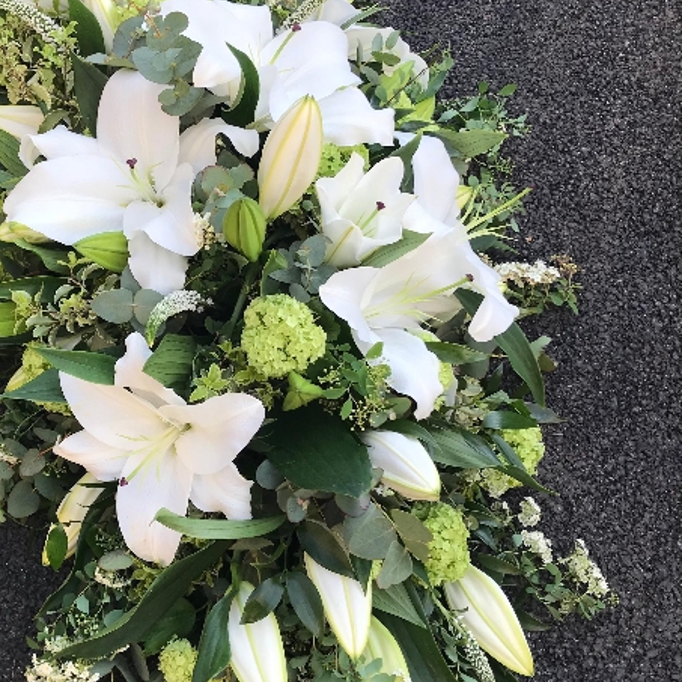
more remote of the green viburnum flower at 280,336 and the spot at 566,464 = The spot at 566,464
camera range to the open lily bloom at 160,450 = 91 cm
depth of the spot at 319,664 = 99 cm
